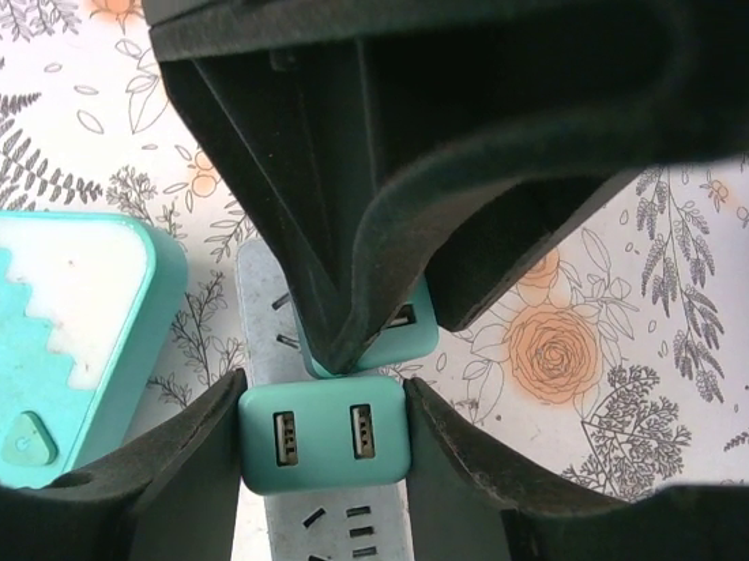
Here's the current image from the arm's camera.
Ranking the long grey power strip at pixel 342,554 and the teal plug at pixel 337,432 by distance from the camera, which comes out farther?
The long grey power strip.

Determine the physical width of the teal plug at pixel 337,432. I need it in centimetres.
Around 2.4 cm.

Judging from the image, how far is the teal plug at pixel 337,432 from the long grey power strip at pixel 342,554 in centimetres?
Around 5.2 cm.

